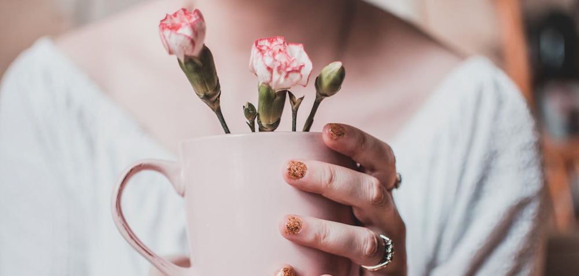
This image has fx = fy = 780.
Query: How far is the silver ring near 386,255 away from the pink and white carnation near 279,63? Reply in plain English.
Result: About 6.0 inches apart.
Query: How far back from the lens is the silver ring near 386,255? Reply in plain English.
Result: Maybe 18.8 inches.
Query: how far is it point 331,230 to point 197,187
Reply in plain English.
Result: Somewhere around 3.1 inches.
